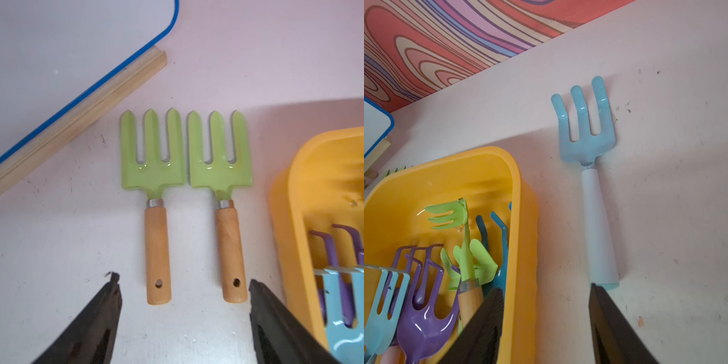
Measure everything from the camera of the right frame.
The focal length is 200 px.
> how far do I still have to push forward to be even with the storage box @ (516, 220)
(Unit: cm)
7.4 centimetres
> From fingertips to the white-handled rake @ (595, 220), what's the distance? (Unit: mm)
102 millimetres
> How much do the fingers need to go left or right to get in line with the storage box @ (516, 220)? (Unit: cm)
Left by 2.9 centimetres
